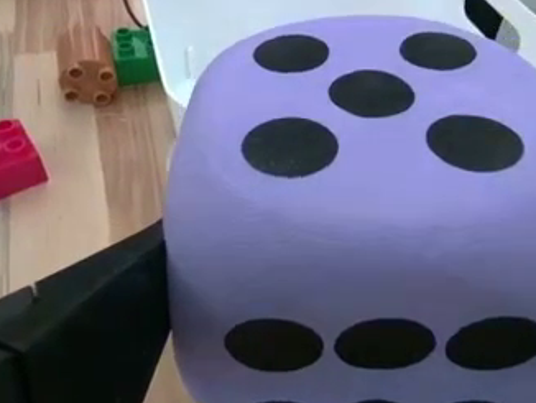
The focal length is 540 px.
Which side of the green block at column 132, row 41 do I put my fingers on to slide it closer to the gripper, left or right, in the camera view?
left

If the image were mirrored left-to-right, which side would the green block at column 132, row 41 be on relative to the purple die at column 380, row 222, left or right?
right

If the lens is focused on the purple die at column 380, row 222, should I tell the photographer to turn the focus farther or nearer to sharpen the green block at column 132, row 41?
farther

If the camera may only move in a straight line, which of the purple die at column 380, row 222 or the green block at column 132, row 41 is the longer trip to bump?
the green block

